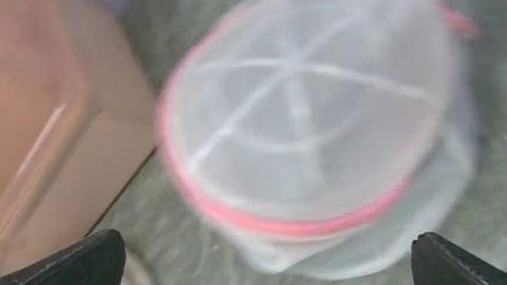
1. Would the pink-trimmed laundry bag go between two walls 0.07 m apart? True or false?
false
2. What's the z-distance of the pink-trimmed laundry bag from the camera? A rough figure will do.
0.24 m
